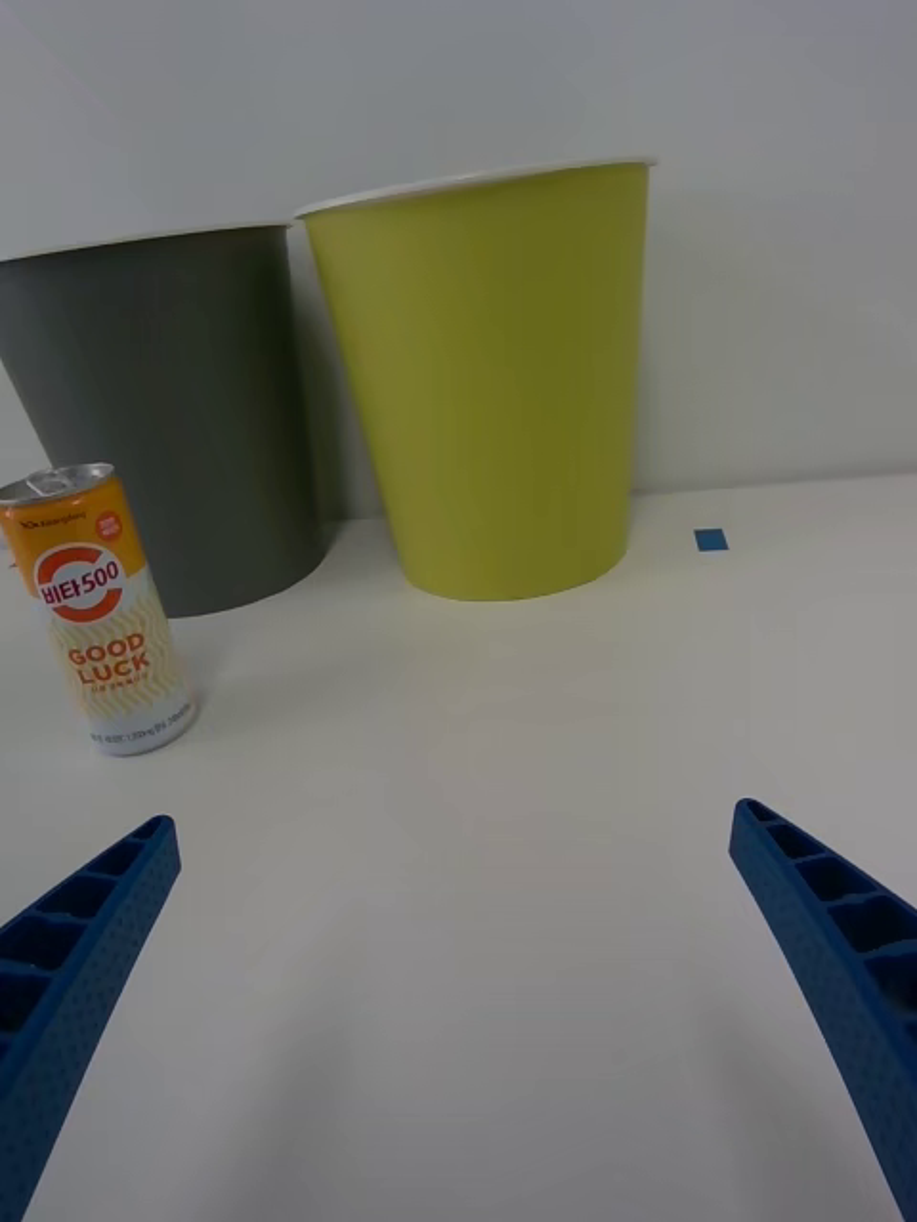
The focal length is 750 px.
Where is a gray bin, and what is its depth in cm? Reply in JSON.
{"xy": [180, 442], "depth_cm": 45.0}
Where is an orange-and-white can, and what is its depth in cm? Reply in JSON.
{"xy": [96, 610], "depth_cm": 33.2}
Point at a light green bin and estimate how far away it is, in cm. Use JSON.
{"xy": [490, 373], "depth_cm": 39.4}
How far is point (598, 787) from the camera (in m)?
0.303
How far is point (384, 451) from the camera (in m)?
0.452
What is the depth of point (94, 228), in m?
0.545
